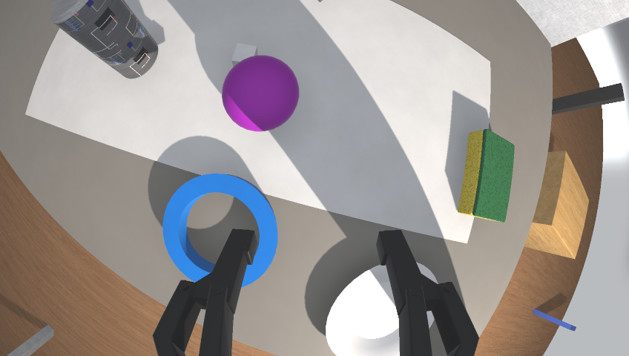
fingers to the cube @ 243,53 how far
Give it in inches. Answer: 7.4 in
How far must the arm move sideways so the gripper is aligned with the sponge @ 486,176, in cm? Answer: right by 20.5 cm
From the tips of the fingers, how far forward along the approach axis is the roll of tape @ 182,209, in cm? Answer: 6.4 cm
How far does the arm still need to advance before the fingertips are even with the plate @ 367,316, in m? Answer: 0.046 m
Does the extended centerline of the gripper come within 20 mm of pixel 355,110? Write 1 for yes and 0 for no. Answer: 0
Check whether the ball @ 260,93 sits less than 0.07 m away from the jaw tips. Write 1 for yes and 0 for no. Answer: 0
